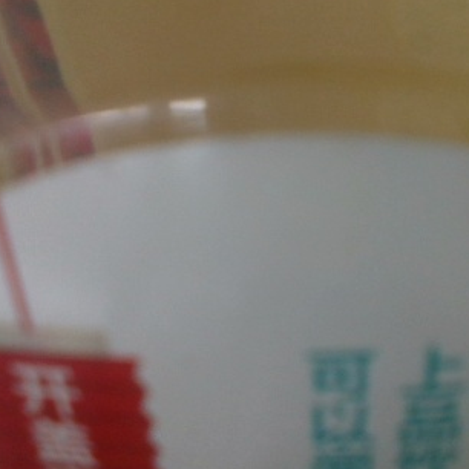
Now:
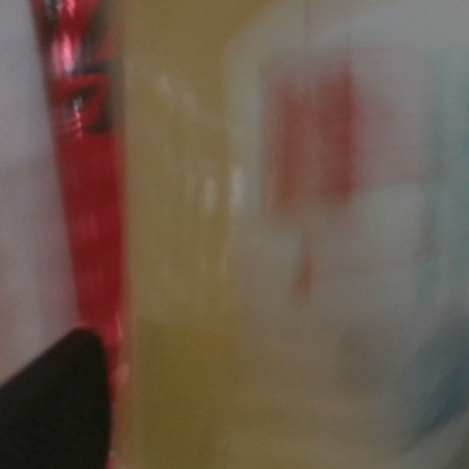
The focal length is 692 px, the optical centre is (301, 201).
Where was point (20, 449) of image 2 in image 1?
on the gripper
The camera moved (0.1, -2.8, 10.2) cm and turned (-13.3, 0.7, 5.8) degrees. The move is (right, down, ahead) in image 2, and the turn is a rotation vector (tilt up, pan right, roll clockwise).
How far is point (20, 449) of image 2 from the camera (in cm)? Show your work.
In image 1: it moves with the camera, so can't triangulate
Estimated depth ≈ 8.6 cm
